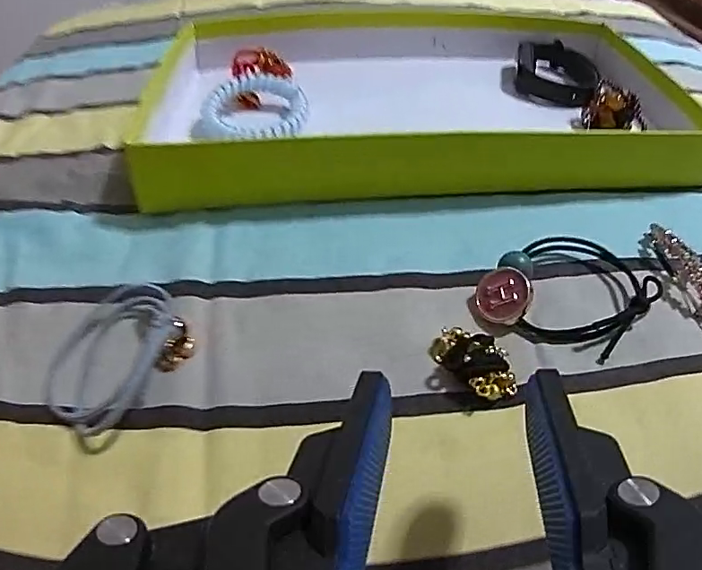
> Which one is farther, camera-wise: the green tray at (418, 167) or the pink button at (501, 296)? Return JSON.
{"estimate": "green tray"}
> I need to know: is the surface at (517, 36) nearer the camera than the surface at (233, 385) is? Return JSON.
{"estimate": false}
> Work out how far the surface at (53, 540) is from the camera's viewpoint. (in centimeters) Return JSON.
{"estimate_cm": 13.1}
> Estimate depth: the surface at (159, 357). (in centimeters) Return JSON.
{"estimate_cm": 17.7}
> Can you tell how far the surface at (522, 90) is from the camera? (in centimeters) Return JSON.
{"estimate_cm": 29.4}
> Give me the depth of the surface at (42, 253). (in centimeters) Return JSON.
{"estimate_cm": 21.1}
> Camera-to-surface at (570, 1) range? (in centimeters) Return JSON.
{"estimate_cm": 43.2}
